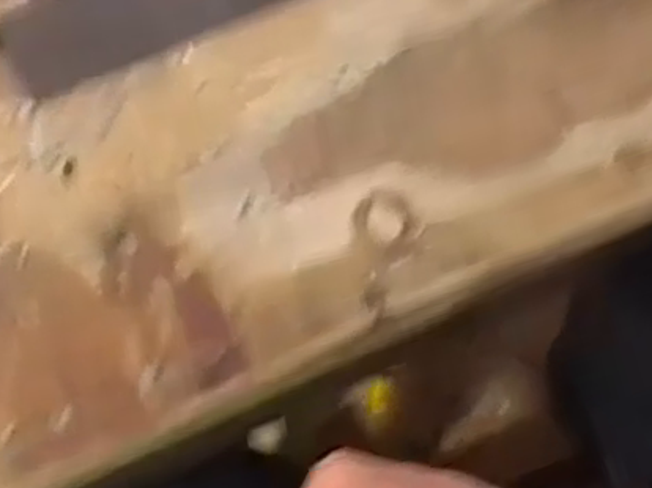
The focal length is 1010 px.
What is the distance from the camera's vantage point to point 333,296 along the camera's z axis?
0.404 meters

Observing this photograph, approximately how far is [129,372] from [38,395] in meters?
0.036

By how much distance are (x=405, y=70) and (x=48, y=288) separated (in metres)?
0.177

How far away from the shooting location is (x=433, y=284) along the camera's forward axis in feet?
1.309

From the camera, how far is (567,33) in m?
0.441

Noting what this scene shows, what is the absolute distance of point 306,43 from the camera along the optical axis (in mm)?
458

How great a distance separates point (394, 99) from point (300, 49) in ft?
0.164

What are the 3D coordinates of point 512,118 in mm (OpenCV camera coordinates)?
(80, -53, 428)

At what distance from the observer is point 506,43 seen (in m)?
0.444

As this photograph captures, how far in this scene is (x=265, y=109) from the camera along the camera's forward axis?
44.7cm

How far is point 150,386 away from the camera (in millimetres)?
399

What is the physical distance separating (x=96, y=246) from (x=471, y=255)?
155mm

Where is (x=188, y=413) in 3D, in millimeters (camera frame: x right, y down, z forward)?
(-52, 65, 393)

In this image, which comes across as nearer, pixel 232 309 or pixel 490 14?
pixel 232 309

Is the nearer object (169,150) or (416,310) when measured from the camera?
(416,310)

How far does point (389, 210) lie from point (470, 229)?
3.4 centimetres

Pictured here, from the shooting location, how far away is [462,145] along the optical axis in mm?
426

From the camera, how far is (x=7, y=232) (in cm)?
43.9

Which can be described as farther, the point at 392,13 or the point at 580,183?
the point at 392,13

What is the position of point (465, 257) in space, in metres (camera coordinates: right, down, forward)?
(0.056, 0.005, 0.402)

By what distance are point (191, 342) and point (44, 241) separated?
8.0cm
